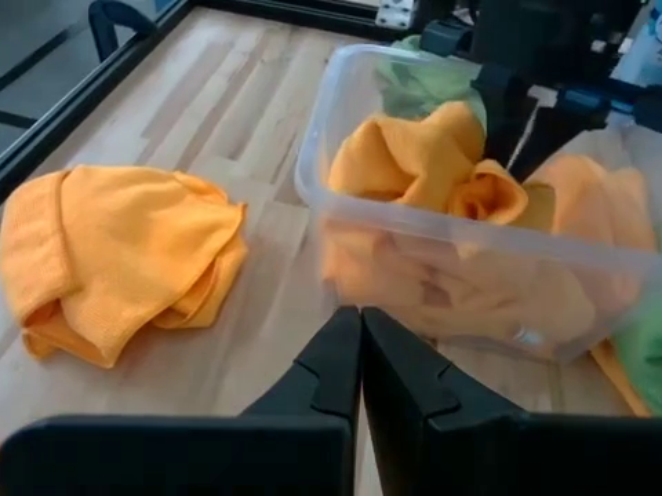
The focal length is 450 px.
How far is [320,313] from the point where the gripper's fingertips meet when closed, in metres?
0.26

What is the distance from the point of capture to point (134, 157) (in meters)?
0.46

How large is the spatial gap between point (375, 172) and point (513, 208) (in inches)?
3.47

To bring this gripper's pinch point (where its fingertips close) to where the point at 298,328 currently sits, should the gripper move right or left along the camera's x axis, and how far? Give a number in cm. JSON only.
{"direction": "left", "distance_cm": 3.4}

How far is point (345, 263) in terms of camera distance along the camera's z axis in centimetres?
30.3

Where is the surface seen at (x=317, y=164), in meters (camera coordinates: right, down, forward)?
(-0.008, -0.050, 0.268)

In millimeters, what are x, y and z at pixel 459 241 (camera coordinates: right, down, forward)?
(73, -3, 256)

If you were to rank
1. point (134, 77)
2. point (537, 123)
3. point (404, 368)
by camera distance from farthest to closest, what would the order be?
1. point (134, 77)
2. point (537, 123)
3. point (404, 368)

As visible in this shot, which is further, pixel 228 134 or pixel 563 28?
pixel 228 134

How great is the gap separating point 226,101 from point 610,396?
494mm

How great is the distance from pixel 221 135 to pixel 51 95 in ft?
6.24

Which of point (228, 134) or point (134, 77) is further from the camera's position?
point (134, 77)

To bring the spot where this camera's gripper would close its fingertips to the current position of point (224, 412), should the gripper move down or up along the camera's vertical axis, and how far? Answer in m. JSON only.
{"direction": "down", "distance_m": 0.095}

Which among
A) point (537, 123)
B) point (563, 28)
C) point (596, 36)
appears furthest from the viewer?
point (537, 123)

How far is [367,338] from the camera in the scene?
0.289 feet

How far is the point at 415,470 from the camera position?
65 mm

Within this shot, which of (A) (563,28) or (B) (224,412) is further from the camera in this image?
(B) (224,412)

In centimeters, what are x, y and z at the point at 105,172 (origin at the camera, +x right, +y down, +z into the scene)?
(-20.0, -6.7, 39.1)

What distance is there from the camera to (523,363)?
0.35 meters

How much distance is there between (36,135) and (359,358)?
498 millimetres

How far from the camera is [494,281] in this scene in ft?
0.96

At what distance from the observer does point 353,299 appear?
336mm

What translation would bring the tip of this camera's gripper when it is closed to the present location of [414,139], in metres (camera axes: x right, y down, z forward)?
(0.043, -0.086, 0.166)

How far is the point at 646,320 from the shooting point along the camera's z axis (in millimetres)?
304

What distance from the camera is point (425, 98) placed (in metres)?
0.36

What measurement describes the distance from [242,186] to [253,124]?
0.11 m

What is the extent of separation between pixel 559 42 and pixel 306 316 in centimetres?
25.0
